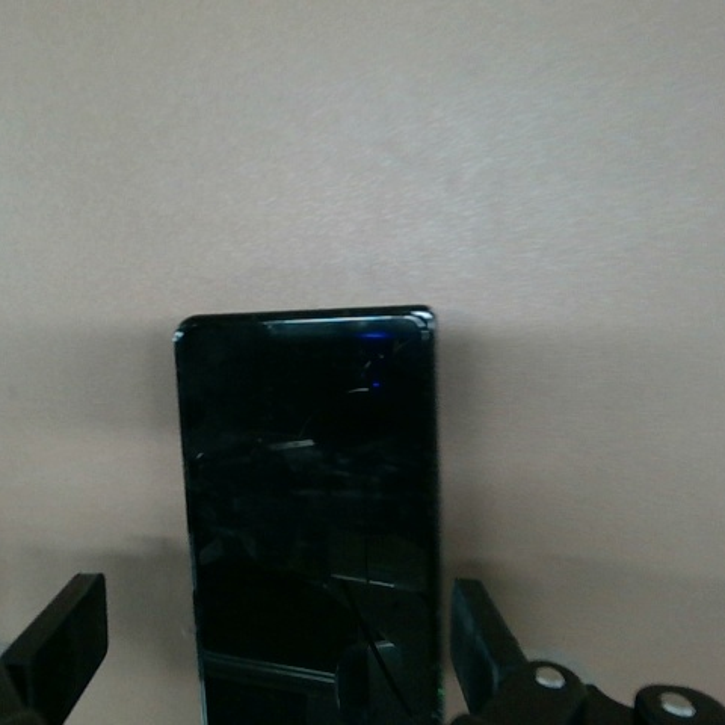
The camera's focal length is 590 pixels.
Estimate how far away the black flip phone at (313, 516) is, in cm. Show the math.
True size: about 6.9 cm
Edge pixels: (188, 520), (437, 514)
Size in pixels = sqrt((437 - 188)^2 + (520 - 514)^2) = 249 px
Depth = focal length * true size / size in pixels = 590 * 6.9 / 249 = 16.3 cm
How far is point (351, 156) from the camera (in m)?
0.16
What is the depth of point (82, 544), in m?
0.18
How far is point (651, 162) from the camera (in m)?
0.15
